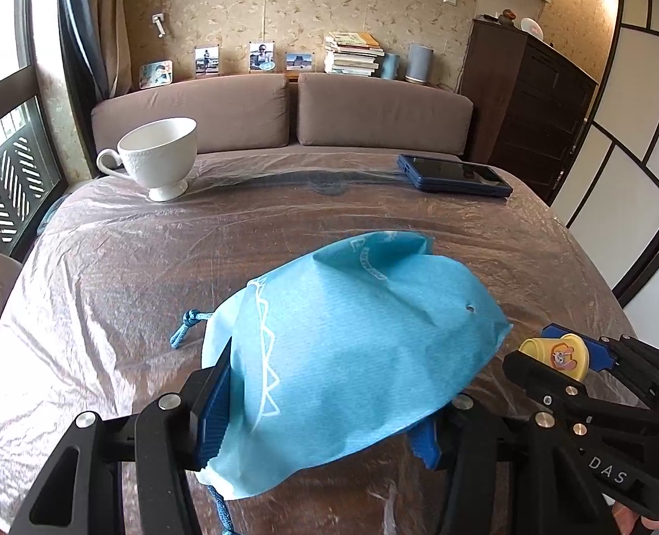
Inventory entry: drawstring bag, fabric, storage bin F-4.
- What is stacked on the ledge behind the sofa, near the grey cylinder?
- A stack of books is on the ledge near the grey cylinder.
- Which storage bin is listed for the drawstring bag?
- Bin F-4
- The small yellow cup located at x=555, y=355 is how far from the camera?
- approx. 0.127 m
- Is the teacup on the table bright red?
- No, the teacup is white.
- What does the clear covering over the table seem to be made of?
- It seems to be made of thin plastic sheeting.
